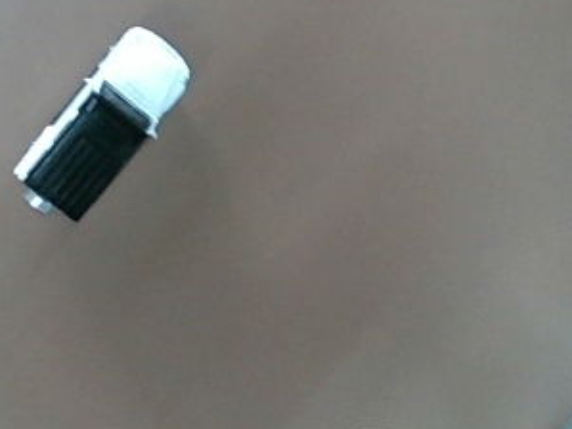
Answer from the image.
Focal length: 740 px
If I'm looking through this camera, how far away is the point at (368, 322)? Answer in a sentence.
The point at (368, 322) has a depth from the camera of 0.577 m.
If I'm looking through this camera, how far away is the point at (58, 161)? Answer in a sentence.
The point at (58, 161) has a depth from the camera of 0.431 m.
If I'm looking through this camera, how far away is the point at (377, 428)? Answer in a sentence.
The point at (377, 428) has a depth from the camera of 0.604 m.
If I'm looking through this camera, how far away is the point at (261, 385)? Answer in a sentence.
The point at (261, 385) has a depth from the camera of 0.565 m.
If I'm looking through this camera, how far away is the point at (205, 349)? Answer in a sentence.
The point at (205, 349) has a depth from the camera of 0.544 m.
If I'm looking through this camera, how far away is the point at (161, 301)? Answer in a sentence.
The point at (161, 301) has a depth from the camera of 0.524 m.
